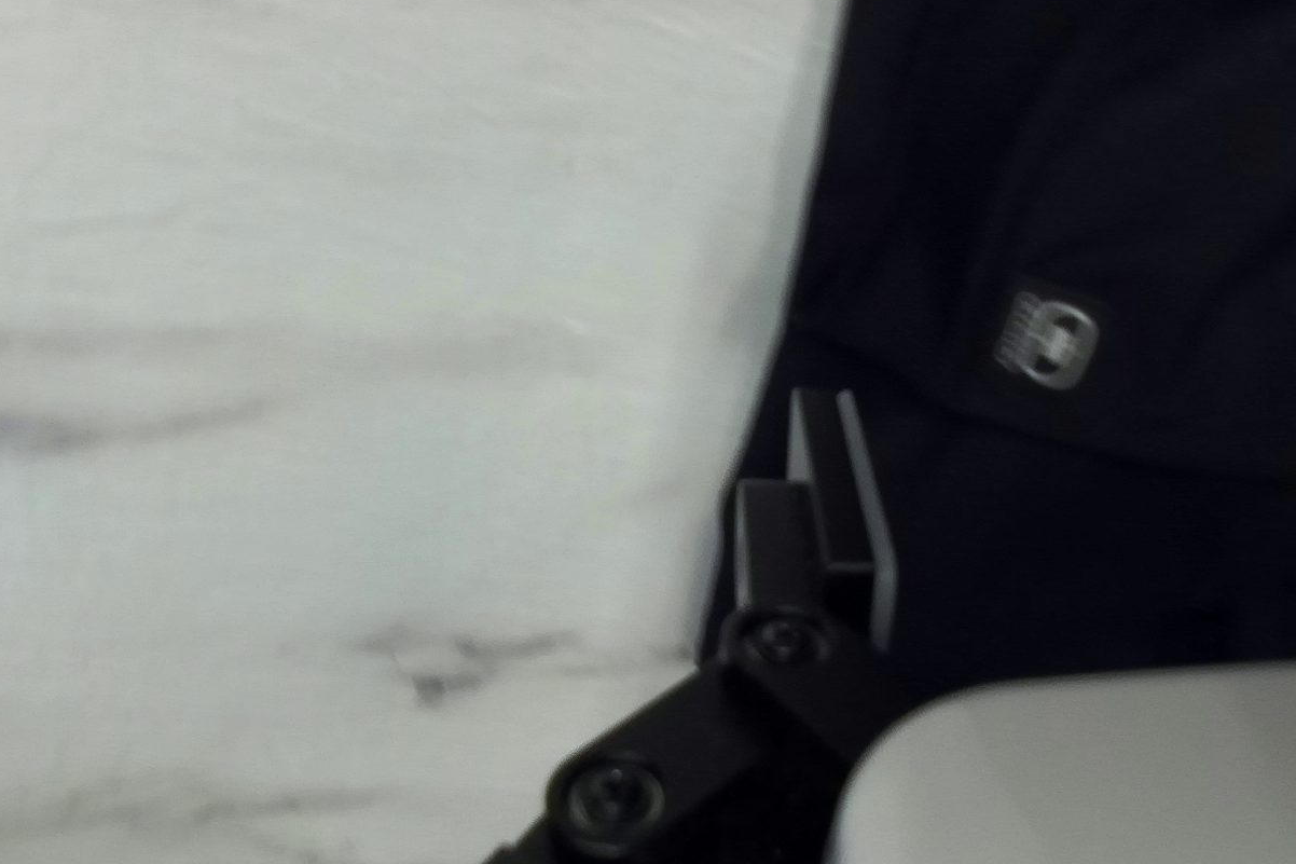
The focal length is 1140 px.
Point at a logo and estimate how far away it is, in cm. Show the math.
Position in the image: (1052, 331)
Edge pixels: (1034, 380), (1063, 302)
Size in the image = √((1063 − 1034)² + (380 − 302)²) = 83 px
Physical size ≈ 1.7 cm
Depth = focal length × physical size / size in the image = 1140 × 1.7 / 83 = 23.3 cm
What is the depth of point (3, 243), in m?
0.192
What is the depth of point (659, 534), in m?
0.258
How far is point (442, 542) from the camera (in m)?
0.246
